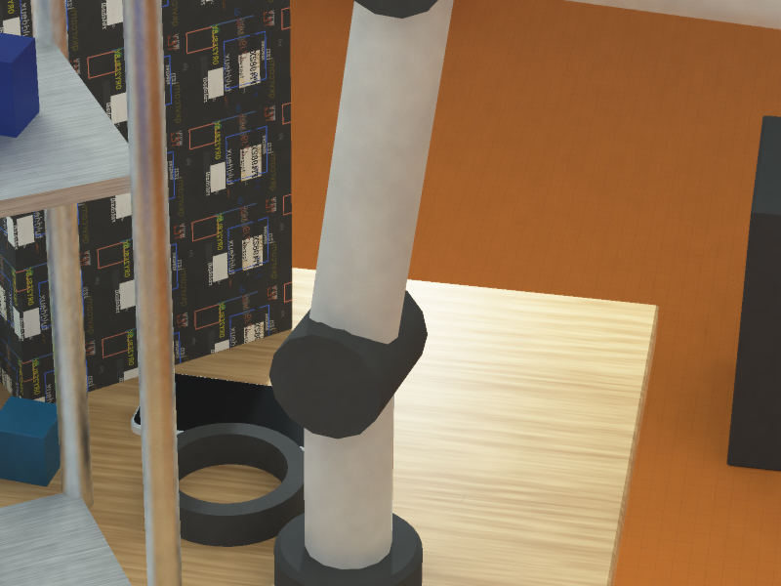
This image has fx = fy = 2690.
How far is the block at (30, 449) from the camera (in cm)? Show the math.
Actual size ≈ 5.4 cm
Edge pixels: (30, 399), (30, 482)
Size in the image = 482 - 399 = 83 px
Depth = focal length × actual size / size in the image = 2690 × 5.4 / 83 = 175.0 cm
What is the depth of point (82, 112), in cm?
146.0
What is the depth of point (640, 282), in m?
3.252
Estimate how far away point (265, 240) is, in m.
1.839
